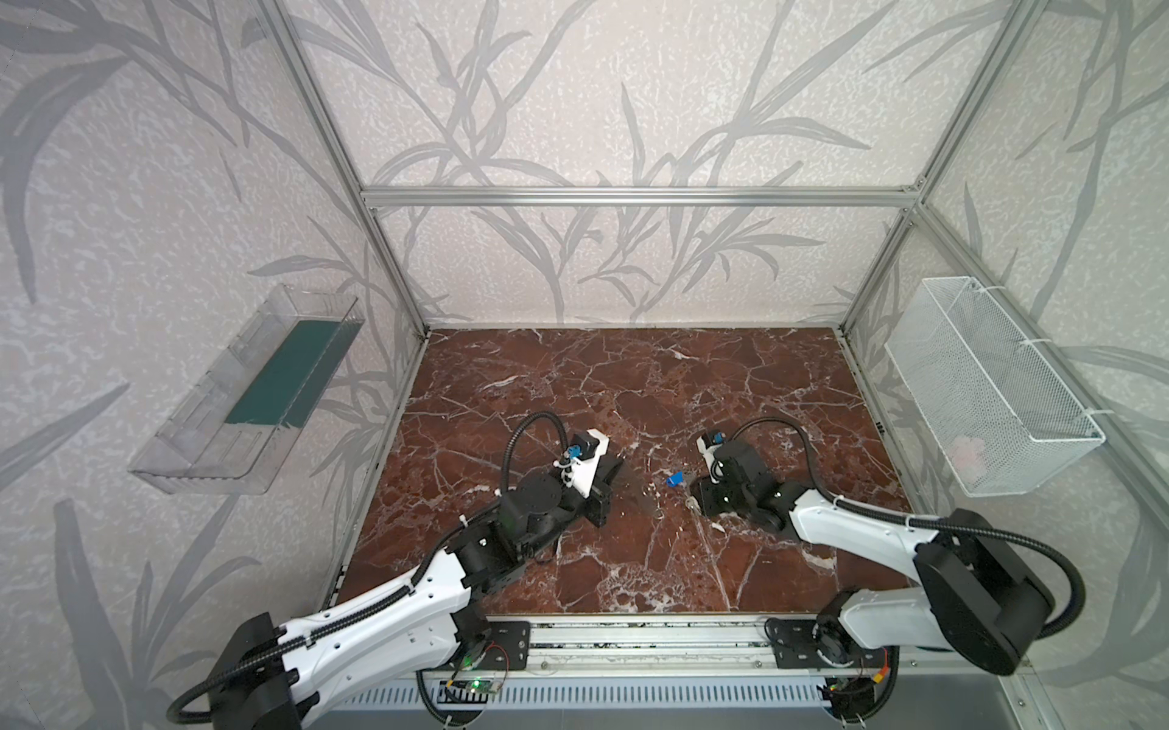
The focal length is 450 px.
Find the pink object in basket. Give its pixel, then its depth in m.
(966, 450), 0.756 m
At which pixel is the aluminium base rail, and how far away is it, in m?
(721, 644), 0.770 m
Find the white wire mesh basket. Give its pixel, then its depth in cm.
(1013, 434), 62.0 cm
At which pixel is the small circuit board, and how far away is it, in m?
(474, 685), 0.720 m
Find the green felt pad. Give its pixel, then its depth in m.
(301, 368), 0.658 m
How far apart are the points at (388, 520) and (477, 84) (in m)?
0.851
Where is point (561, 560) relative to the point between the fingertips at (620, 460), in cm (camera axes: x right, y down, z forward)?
-11.0, 21.2, 11.2
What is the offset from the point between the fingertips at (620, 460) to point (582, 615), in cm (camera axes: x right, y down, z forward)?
-6.7, 28.6, 5.9
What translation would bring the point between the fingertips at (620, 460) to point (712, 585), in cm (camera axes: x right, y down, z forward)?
16.9, 24.8, 9.0
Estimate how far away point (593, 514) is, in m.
0.656
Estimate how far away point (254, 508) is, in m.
0.714
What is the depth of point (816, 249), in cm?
110.7
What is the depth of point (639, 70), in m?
0.803
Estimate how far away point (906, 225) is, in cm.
100.4
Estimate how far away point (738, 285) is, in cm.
119.1
